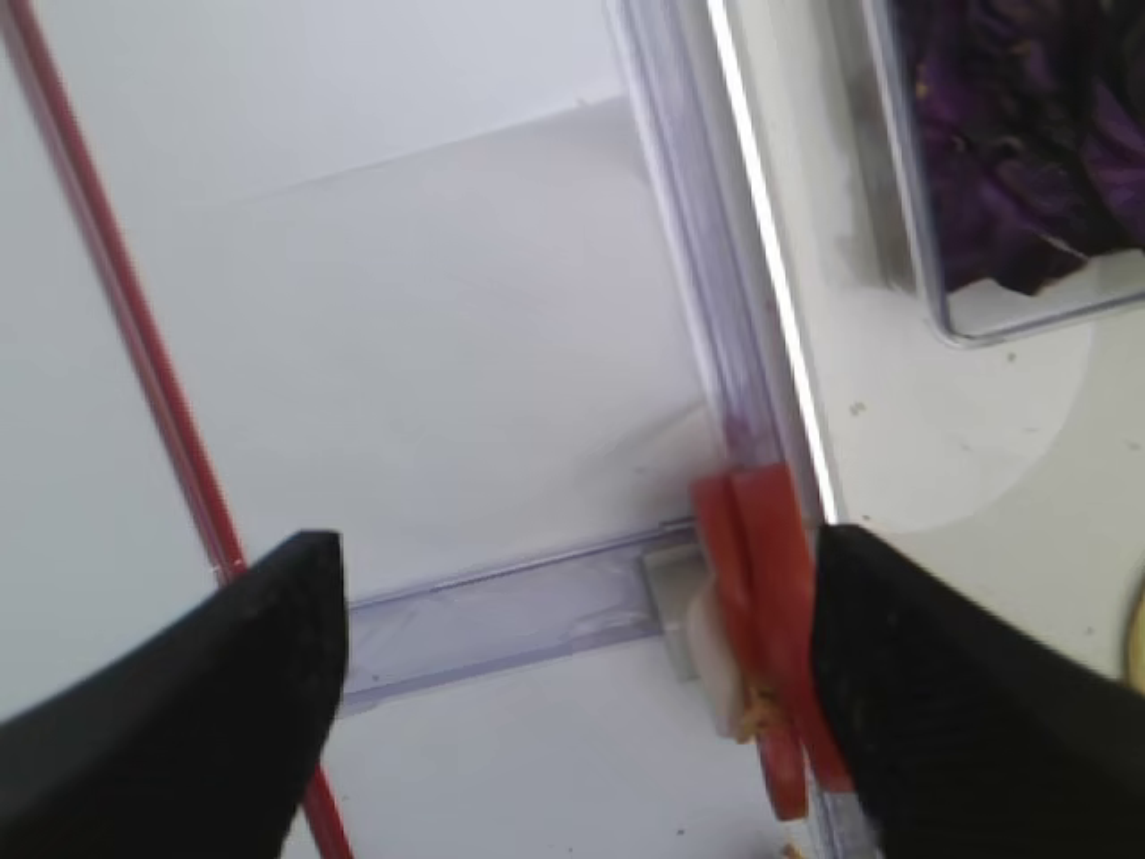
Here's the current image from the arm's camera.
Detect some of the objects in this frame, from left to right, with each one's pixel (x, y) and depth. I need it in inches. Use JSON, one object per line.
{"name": "red strip", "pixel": [43, 88], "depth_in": 9.5}
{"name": "clear plastic container", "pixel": [460, 303], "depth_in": 10.1}
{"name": "red plastic piece", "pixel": [780, 754], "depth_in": 8.9}
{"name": "red plastic piece", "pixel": [782, 568], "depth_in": 8.0}
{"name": "clear plastic container", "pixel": [983, 312], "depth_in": 8.4}
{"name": "purple leafy vegetable", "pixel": [1011, 145], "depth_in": 8.9}

